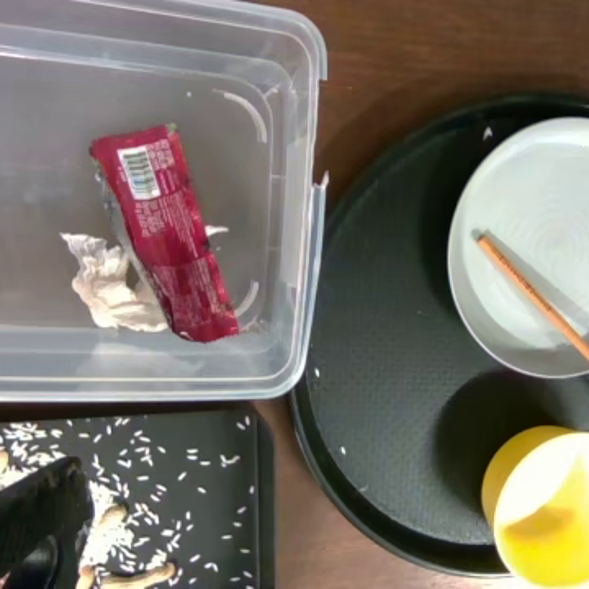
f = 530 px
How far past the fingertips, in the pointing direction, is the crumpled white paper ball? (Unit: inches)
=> 8.4
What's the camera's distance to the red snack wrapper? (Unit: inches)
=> 12.3
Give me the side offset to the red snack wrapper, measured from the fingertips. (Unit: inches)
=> left: 4.4
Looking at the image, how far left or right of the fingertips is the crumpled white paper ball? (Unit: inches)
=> left: 5.7
